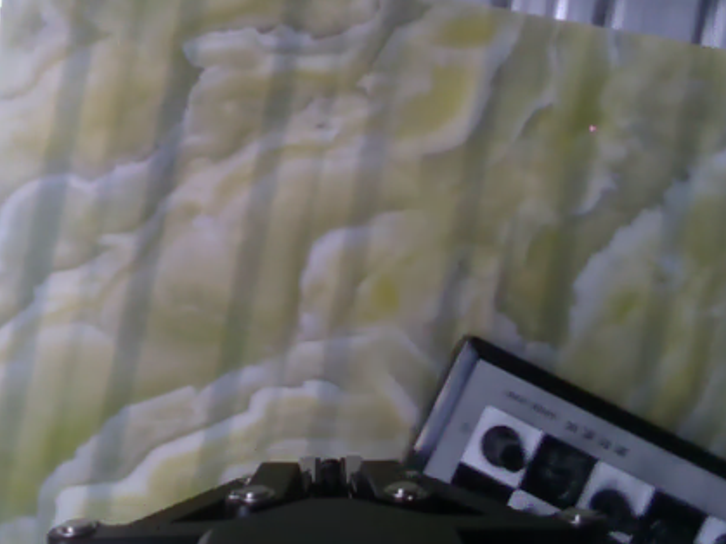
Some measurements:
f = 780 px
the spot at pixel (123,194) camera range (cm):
30.2
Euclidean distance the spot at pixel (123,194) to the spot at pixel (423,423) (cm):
14.5
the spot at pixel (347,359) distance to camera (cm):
30.3
